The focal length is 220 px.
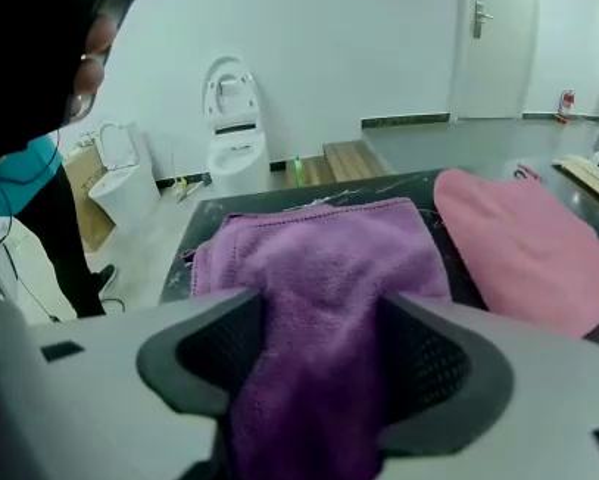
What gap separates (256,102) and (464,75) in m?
1.840

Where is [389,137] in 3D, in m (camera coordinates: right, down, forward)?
(0.721, -0.803, 1.555)

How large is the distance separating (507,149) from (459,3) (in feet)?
4.243

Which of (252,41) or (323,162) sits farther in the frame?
(323,162)

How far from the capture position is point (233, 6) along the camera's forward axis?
3.116 feet

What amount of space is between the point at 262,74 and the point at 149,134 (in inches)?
42.72

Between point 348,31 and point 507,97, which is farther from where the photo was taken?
point 507,97

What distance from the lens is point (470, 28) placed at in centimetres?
97.4

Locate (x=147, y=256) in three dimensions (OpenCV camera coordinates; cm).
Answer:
(-109.7, 16.5, 151.3)

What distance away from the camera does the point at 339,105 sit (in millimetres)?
1524

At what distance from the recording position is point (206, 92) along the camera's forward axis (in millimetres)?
1289

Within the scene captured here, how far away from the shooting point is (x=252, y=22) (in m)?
1.043

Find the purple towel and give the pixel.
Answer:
[306, 268]

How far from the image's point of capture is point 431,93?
1.438 metres

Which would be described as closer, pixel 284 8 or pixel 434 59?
pixel 284 8

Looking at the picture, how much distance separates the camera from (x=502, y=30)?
914 mm

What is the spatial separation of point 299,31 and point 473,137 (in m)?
1.636

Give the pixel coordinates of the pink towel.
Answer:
(527, 239)

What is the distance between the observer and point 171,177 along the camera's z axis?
73.88 inches
